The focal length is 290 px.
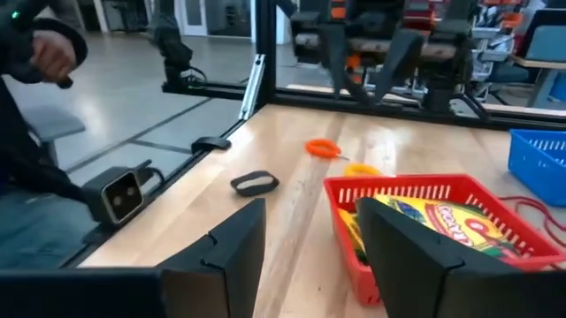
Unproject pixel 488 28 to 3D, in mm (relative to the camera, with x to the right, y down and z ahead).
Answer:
(1220, -786, 1693)

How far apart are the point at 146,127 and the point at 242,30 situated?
3451 mm

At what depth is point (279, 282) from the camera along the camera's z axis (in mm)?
240

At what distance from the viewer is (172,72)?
0.69 meters

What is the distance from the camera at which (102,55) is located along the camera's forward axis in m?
5.24

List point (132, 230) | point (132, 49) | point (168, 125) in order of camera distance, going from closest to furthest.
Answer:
point (132, 230)
point (168, 125)
point (132, 49)

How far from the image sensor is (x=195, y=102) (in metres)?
3.19

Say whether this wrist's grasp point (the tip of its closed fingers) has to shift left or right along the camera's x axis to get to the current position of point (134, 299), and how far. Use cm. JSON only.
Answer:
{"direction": "left", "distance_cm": 2.9}

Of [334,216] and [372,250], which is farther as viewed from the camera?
[334,216]

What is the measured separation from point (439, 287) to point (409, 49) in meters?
0.27

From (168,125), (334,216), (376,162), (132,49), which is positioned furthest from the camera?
(132,49)

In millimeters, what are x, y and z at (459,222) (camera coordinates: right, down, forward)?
(147, 52, 239)

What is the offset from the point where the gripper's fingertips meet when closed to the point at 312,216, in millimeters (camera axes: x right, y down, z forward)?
(21, 44, 207)

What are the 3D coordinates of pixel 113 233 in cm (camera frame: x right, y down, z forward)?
(-17.2, 7.4, 28.5)

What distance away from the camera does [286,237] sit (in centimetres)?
28.8

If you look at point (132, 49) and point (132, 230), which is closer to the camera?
point (132, 230)

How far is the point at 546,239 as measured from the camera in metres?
0.21

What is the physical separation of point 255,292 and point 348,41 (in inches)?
11.65

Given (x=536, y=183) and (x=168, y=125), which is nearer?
(x=536, y=183)

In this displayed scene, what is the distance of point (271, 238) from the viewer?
0.29 m

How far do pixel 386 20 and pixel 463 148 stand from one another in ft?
0.96

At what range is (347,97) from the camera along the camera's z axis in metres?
0.63

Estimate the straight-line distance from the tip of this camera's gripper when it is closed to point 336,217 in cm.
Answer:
12.8

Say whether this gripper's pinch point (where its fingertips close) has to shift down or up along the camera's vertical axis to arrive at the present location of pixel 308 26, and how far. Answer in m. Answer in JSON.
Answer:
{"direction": "up", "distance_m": 0.167}

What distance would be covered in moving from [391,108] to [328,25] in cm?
33.8

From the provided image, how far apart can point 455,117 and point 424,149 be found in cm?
15.2

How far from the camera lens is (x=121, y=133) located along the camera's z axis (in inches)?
95.57
